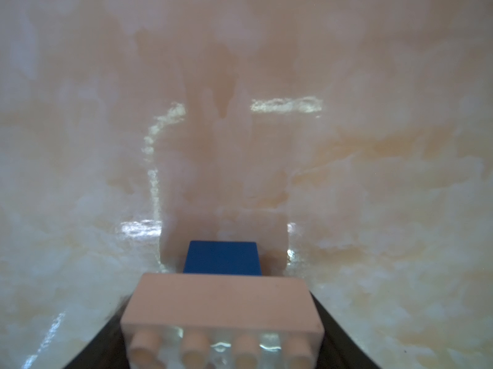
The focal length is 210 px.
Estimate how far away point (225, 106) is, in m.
0.080
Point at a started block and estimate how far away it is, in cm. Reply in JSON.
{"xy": [197, 320], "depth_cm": 6.0}
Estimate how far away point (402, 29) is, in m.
0.069
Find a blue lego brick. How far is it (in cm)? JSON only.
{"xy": [212, 257], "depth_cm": 9.1}
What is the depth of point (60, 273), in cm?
11.0
